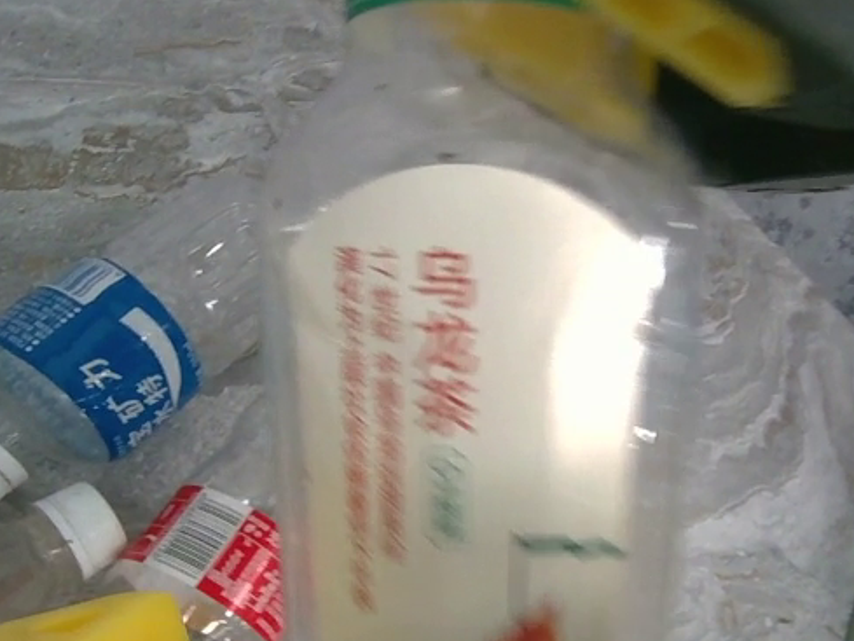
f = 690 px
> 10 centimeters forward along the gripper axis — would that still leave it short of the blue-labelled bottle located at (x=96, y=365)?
yes
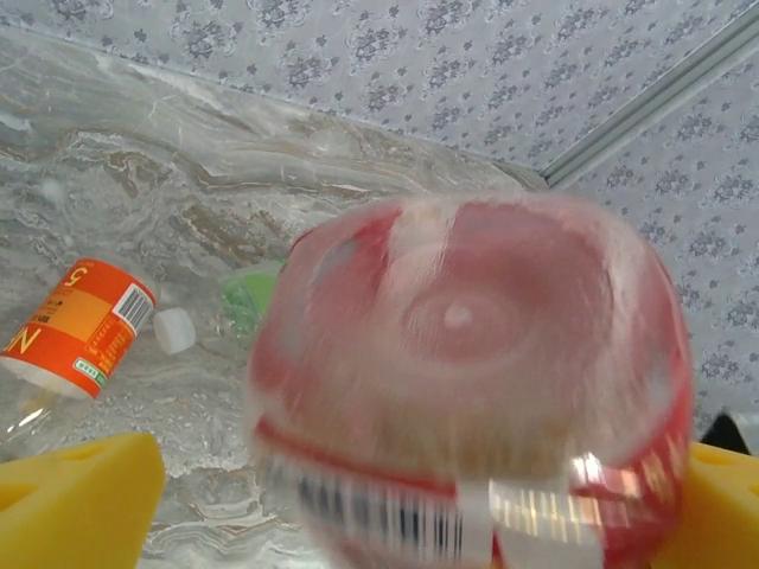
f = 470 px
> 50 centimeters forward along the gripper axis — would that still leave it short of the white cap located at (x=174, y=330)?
no
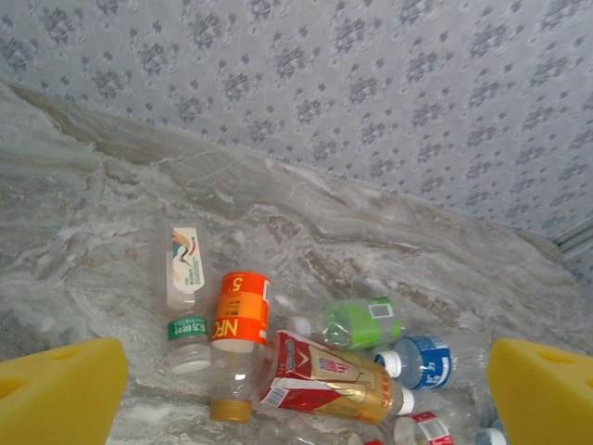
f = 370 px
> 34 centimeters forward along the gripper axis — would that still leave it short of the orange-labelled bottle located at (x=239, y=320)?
no
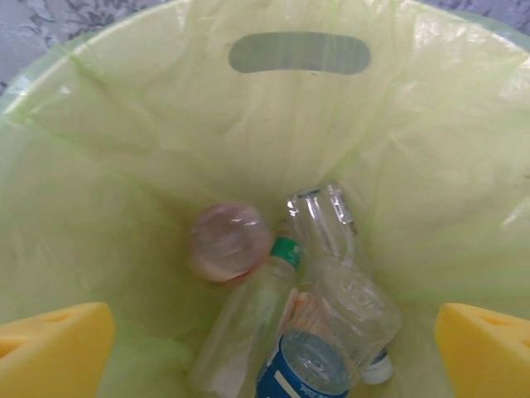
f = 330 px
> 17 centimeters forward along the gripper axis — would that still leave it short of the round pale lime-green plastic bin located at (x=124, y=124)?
no
